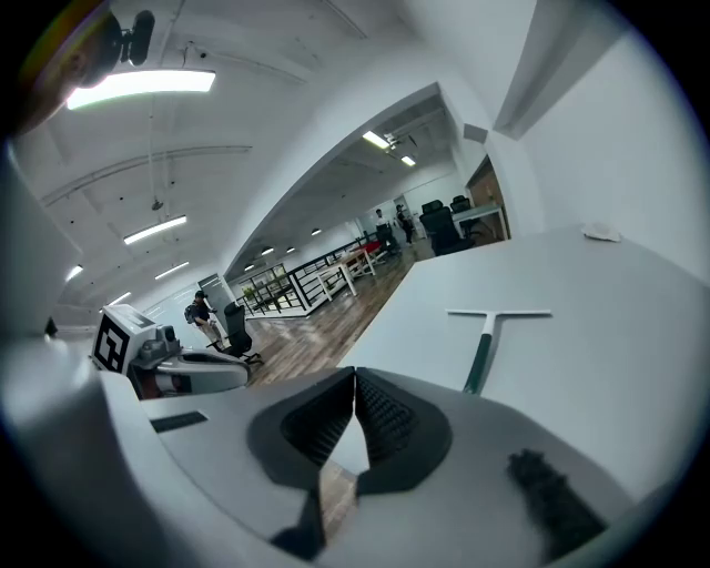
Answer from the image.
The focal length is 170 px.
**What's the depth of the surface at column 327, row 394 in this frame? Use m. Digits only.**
0.08

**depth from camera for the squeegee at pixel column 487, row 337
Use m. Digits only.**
0.26

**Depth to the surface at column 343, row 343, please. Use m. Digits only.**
2.05

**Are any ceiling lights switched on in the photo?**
Yes, several ceiling lights are switched on.

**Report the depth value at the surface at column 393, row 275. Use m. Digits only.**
3.77

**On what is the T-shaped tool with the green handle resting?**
On a white tabletop

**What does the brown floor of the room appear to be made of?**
Wood or wood-look planks

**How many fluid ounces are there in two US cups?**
There are 16 US fluid ounces in two US cups.

